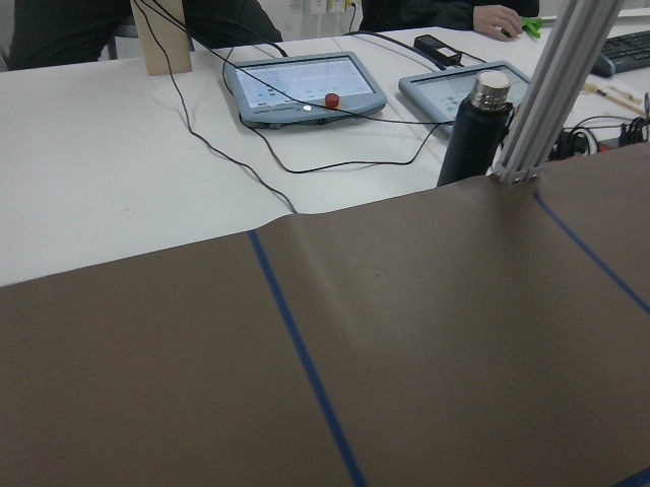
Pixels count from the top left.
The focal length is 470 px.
(1) What is the direct line distance between the spot at pixel 346,53 and the spot at pixel 553,385? Answer in cm.
Solution: 84.6 cm
(2) What is the direct line distance between the spot at pixel 220,402 and the spot at pixel 458,337? Answer in cm.
Solution: 25.2 cm
(3) What is the direct line distance between the spot at pixel 176,201 and the spot at pixel 386,157? Answer in cm.
Solution: 38.3 cm
(4) Give me the range from the camera to the spot at pixel 386,157. Answer in cm.
Solution: 87.7 cm
(5) Of the spot at pixel 176,201 and the spot at pixel 346,53, which lies nearer to the camera?
Solution: the spot at pixel 176,201
